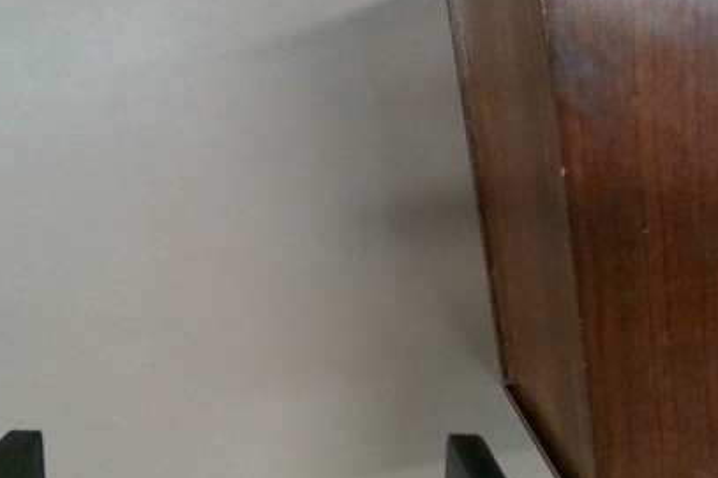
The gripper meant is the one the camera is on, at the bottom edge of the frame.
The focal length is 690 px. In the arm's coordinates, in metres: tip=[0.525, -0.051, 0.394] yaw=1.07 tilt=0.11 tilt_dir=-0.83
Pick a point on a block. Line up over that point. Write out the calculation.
Block: pixel (653, 55)
Where the gripper would land: (293, 193)
Gap right in the image ≈ 0.179 m
Gap up in the image ≈ 0.100 m
Image right, in the arm's axes = (cos(yaw), sin(yaw)) = (cos(1.07), sin(1.07)) = (0.480, 0.877)
Image up, in the arm's axes = (-sin(yaw), cos(yaw)) = (-0.877, 0.480)
Move = gap right × image right + gap up × image up = 0.179 × (0.480, 0.877) + 0.100 × (-0.877, 0.480) = (-0.002, 0.205) m
Target = tip + move = (0.525, -0.051) + (-0.002, 0.205) = (0.523, 0.154) m
Distance to move = √((-0.002)² + 0.205²) = 0.205 m
Already lined up (within 0.02 m)? 0.205 ≥ 0.02, so no
